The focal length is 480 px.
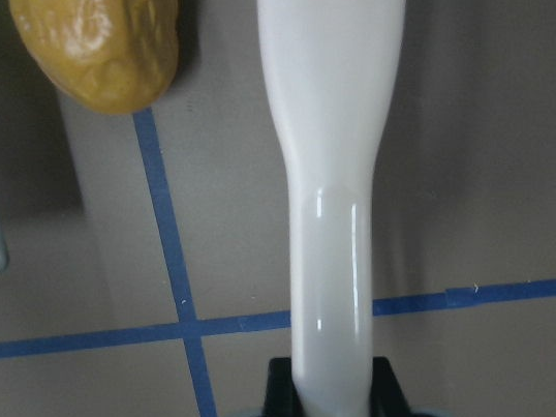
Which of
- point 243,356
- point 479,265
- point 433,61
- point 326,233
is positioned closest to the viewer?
point 326,233

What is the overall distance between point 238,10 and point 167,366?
0.190 m

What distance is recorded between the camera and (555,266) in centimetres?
23.6

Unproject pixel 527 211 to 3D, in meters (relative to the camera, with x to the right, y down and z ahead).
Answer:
(0.123, 0.002, 0.230)

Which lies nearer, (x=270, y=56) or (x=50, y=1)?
(x=270, y=56)

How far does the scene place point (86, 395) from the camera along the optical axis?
0.278m

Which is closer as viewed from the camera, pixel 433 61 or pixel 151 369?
pixel 433 61

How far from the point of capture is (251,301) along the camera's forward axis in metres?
0.254

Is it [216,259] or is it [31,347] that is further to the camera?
[31,347]

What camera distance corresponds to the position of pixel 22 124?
9.33 inches

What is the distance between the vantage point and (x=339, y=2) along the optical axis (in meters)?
0.127

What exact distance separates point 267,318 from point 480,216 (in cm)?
12.1

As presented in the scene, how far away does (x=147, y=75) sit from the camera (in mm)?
194

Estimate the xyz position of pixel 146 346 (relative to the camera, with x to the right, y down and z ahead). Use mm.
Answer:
(-73, 76, 266)

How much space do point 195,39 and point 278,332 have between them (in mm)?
153

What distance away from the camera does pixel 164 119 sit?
0.758ft

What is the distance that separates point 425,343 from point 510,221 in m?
0.077

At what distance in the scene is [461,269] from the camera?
0.240m

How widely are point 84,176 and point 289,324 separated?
0.426 ft

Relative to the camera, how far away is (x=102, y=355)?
0.270 m

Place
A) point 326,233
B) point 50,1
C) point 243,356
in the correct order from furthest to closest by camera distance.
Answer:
point 243,356 > point 50,1 > point 326,233

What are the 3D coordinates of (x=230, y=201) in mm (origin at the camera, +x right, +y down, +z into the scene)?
(-23, -4, 239)

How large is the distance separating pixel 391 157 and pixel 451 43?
5.7cm
